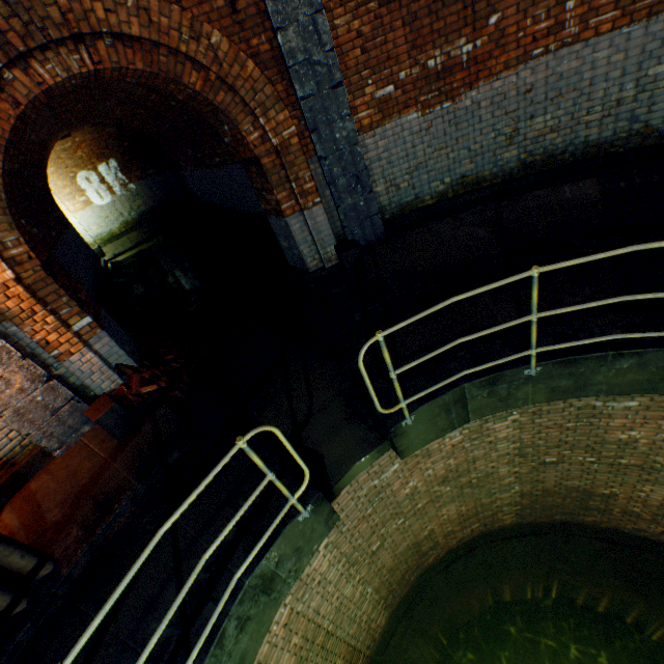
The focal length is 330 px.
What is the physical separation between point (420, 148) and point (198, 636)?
6553 millimetres

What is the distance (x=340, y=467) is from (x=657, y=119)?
20.9ft

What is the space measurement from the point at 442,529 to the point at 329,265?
17.7ft

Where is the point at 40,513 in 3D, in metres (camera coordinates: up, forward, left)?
(-2.19, 4.01, 3.51)

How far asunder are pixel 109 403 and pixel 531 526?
26.6 ft

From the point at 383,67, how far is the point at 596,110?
3.10 m

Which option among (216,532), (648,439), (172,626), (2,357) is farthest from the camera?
(648,439)

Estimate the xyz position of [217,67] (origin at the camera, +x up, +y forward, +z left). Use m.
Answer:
(3.37, 4.24, 1.46)

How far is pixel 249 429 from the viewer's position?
4.38 metres

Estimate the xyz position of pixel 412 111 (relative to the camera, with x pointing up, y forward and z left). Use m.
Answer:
(3.35, 5.04, -1.22)

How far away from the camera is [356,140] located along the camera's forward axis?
504 cm

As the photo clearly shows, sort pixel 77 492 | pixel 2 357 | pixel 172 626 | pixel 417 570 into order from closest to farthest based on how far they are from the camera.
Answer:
pixel 172 626 < pixel 2 357 < pixel 77 492 < pixel 417 570

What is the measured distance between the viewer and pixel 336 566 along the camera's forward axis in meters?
4.59

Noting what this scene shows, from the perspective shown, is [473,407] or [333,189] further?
[333,189]

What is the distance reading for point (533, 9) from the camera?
14.0ft

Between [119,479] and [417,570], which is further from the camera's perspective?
[417,570]

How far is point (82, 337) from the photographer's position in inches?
181

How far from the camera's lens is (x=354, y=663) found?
5.50m

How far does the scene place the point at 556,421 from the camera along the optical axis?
15.3 ft

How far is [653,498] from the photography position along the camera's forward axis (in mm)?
5238

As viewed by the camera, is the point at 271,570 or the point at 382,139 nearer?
the point at 271,570

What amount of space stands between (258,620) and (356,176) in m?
5.72

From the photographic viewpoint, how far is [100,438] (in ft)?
15.1
